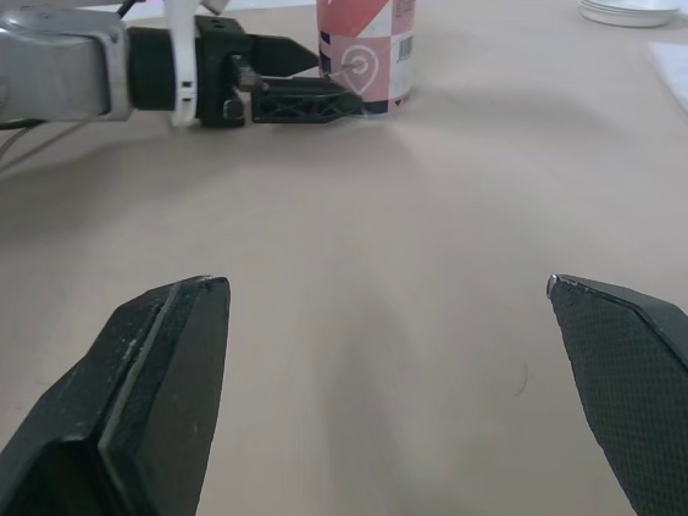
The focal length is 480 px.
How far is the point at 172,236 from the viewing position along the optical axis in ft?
0.796

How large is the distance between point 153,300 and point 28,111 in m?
0.249

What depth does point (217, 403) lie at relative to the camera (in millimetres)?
87

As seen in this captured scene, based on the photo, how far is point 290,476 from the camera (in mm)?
145

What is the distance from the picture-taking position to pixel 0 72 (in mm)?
241

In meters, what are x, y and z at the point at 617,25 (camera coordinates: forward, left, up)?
(0.536, -0.315, 0.268)

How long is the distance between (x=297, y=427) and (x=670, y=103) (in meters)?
0.374

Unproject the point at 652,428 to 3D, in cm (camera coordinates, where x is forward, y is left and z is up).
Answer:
(6.9, -4.5, -2.5)

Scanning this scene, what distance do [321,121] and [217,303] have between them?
0.256 metres

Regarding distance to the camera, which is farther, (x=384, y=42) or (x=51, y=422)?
(x=384, y=42)

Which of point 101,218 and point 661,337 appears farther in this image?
point 101,218

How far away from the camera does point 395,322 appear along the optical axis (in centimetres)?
19.1

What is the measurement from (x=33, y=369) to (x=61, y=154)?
180mm

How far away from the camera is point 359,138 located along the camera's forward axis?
322 millimetres

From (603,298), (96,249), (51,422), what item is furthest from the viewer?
(96,249)

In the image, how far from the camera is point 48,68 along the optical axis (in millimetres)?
250

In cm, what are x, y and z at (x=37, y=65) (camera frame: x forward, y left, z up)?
(24.7, 16.3, 10.2)

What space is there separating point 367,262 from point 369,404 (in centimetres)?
7.4

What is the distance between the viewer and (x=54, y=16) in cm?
25.6

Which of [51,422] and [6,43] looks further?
[6,43]

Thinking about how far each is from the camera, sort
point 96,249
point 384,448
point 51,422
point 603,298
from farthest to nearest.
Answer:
point 96,249
point 384,448
point 603,298
point 51,422

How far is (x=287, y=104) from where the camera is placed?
12.01 inches

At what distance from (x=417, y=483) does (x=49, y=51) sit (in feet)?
0.887
